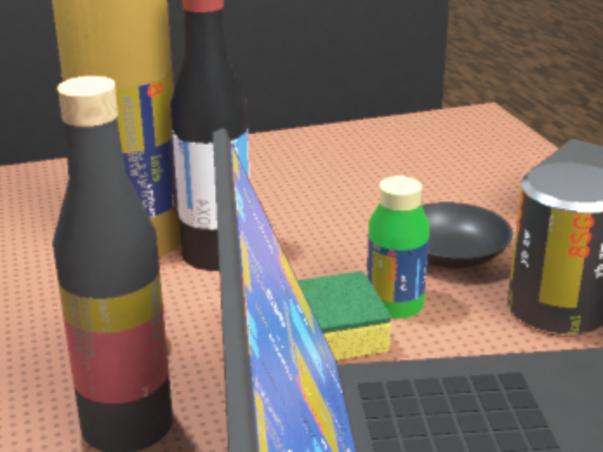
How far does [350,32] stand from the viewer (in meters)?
1.174

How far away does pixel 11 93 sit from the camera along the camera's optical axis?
107.8 cm

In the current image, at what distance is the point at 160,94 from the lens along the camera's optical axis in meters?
0.728

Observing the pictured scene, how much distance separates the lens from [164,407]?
581mm

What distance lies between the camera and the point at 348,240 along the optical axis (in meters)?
0.810

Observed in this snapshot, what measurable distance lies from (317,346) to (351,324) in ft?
0.284

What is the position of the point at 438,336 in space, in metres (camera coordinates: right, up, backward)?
(0.101, -0.081, -0.685)

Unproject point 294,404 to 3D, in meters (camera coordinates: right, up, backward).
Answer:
(-0.003, -0.079, -0.414)

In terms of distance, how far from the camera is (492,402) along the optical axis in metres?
0.599

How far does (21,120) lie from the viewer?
1097 mm

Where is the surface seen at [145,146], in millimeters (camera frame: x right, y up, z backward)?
(-125, 63, -735)

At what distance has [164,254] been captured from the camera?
2.589 ft

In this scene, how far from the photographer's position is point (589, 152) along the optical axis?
843 mm
